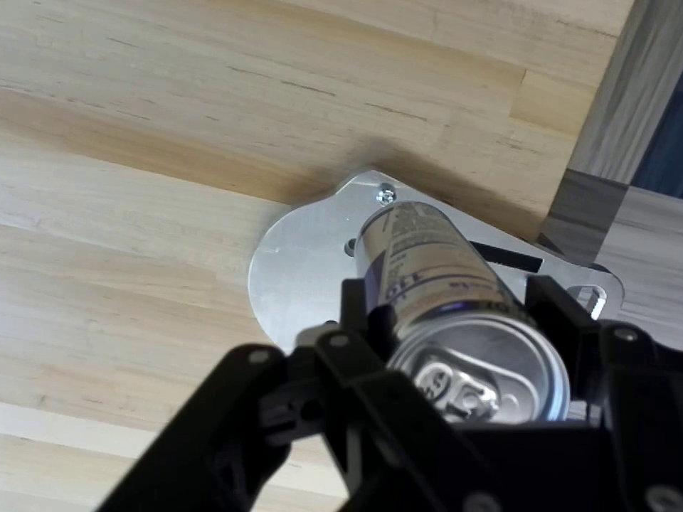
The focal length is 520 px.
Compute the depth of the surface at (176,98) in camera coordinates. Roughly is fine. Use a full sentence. Judging by eye, the surface at (176,98) is 358 mm from the camera.
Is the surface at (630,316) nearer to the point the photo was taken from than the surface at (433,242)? no
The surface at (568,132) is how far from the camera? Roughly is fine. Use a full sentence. The image puts the surface at (568,132) at a depth of 362 mm.
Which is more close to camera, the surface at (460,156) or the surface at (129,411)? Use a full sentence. Of the surface at (460,156) and the surface at (129,411), the camera is closer to the surface at (460,156).
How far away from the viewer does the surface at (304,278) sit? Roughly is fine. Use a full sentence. Judging by eye, the surface at (304,278) is 391 mm from the camera.
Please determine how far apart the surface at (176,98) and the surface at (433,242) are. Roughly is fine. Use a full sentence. Taking depth into account, the surface at (176,98) and the surface at (433,242) are 251 mm apart.
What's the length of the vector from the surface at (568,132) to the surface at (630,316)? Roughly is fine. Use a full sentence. The actual distance between the surface at (568,132) and the surface at (630,316) is close to 1058 mm.
